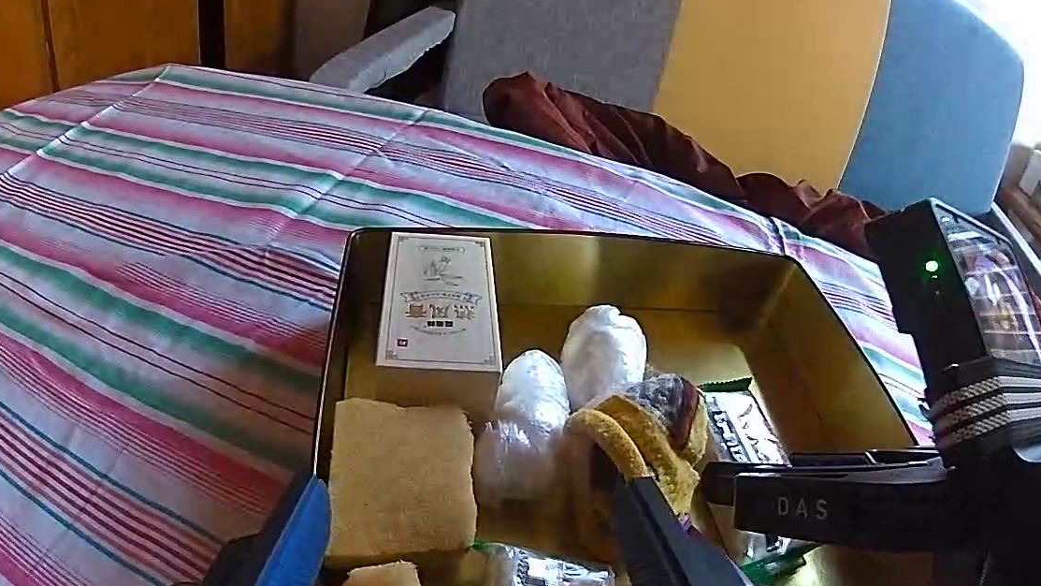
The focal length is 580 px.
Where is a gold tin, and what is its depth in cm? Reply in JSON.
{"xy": [831, 323], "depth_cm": 28.8}
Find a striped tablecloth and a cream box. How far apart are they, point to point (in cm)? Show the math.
Striped tablecloth: at (80, 257), depth ≈ 32.5 cm
Cream box: at (438, 310), depth ≈ 25.2 cm
Difference across the image ≈ 25.5 cm
Depth difference = 32.5 − 25.2 = 7.3 cm
Total distance = √(difference across the image² + depth difference²) = √(25.5² + 7.3²) = 26.5 cm
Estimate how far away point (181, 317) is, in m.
0.301
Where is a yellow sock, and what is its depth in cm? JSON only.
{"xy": [647, 428], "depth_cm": 21.7}
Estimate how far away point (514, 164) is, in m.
0.465
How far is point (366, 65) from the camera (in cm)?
66.6
